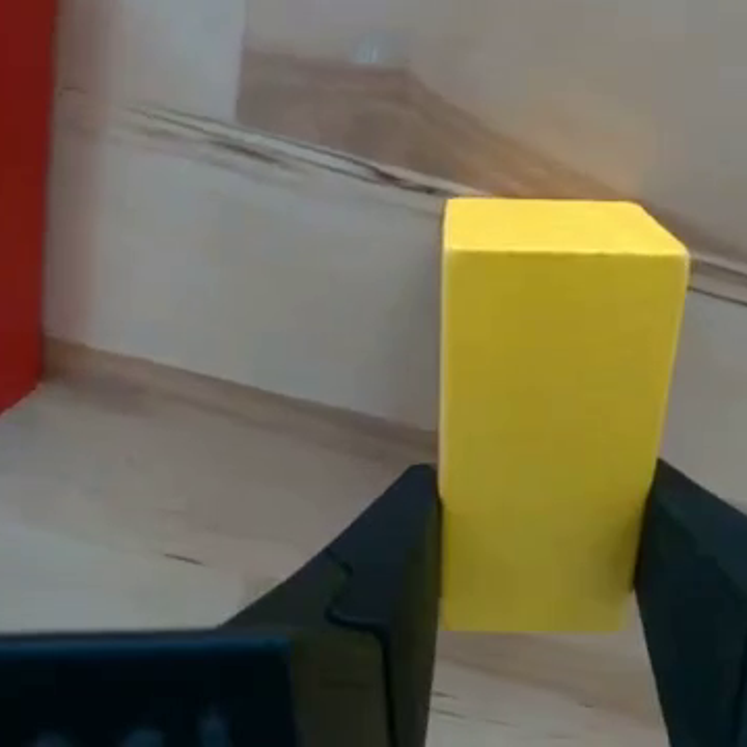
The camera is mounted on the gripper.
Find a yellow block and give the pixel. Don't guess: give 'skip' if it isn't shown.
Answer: 557,405
